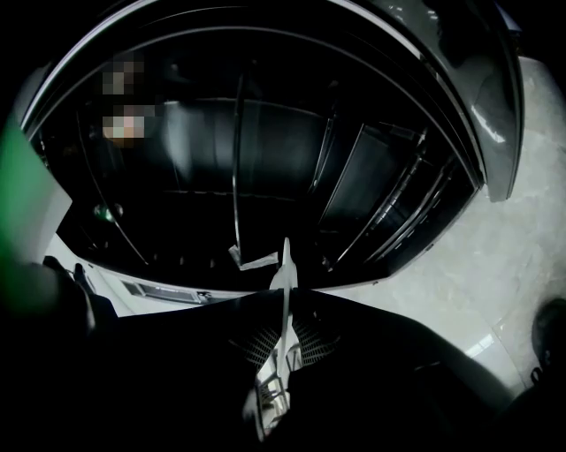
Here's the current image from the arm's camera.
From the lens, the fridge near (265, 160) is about 35 centimeters away.
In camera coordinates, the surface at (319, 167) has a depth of 37 centimeters.
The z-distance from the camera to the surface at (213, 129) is 27 centimeters.
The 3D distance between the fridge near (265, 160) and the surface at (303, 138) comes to 12 centimeters.
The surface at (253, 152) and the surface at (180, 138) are 21 centimeters apart.
